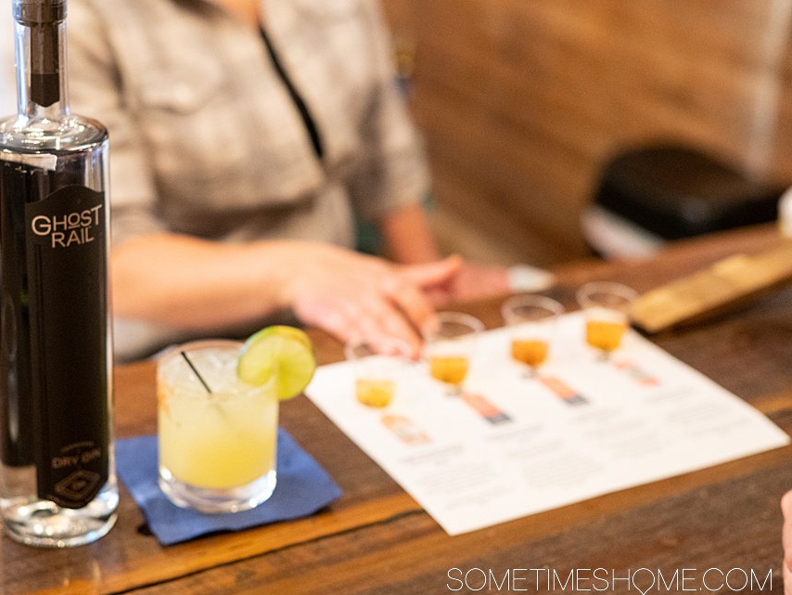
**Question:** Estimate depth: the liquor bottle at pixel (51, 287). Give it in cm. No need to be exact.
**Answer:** 90cm.

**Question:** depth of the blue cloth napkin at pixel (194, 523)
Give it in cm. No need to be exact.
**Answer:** 96cm.

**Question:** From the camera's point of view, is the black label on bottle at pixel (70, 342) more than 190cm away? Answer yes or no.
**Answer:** No.

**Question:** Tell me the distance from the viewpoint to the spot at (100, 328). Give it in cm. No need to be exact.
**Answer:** 93cm.

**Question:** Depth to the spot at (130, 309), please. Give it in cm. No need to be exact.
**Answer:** 138cm.

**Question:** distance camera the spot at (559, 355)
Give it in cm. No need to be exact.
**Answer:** 118cm.

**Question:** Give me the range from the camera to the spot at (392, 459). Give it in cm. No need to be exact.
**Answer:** 104cm.

